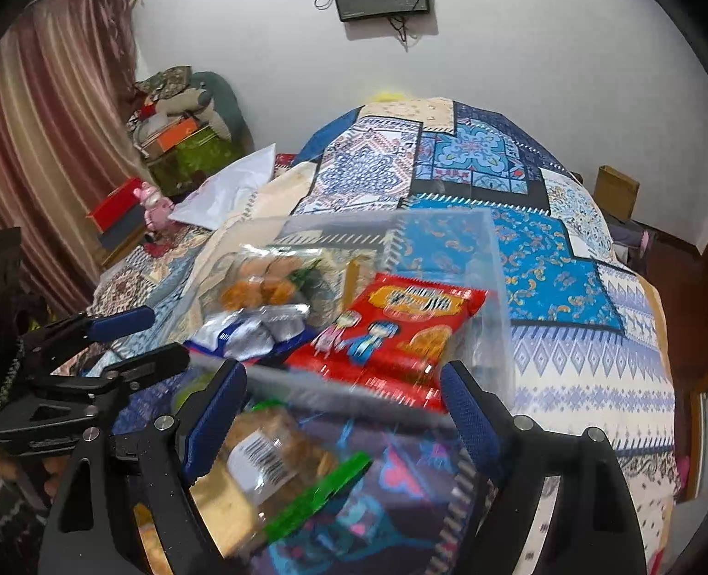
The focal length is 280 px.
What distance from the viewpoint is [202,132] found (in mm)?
1244

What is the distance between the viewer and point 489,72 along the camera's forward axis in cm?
85.6

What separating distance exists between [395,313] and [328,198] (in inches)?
11.80

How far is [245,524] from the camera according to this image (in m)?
0.115

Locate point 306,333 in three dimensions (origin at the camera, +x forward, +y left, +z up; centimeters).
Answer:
(22.9, 3.9, -3.7)

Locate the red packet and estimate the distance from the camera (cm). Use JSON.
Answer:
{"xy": [396, 327], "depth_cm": 16.1}

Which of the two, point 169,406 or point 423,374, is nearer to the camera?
point 423,374

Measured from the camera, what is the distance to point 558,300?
0.218 m

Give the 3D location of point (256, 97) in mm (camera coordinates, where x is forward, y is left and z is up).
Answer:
(1284, 539, 1088)

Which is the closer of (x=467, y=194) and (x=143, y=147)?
(x=467, y=194)

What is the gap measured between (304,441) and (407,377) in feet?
0.265

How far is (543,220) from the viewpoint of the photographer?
30.6 centimetres

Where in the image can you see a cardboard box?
(616, 189)

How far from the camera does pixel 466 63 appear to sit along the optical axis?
2.838 feet

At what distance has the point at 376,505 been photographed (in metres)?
0.143

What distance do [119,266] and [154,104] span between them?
1264mm

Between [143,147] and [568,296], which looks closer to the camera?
[568,296]

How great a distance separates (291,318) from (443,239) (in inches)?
7.27

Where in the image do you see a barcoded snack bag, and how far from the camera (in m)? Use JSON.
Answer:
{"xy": [267, 450], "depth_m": 0.133}

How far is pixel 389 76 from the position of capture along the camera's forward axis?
1.036 meters

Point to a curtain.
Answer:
(42,147)
